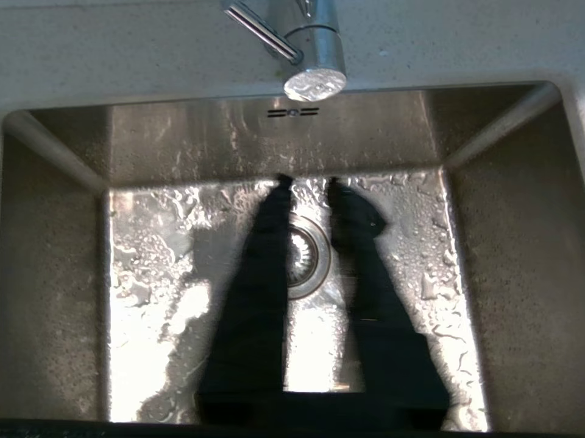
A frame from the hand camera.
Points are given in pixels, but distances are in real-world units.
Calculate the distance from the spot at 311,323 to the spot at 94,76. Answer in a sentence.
I'd say 37 cm.

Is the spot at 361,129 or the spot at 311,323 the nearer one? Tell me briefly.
The spot at 361,129, I think.

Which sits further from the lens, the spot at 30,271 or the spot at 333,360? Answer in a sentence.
The spot at 333,360 is further.

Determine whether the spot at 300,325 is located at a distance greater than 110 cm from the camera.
No

